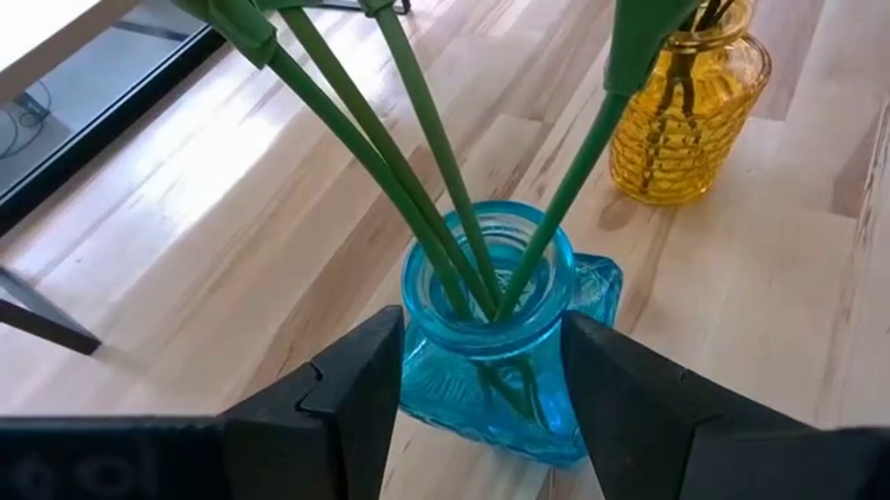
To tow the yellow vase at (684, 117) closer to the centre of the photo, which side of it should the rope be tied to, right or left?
Left.
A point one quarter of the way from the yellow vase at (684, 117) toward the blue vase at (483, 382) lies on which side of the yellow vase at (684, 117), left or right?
Left.
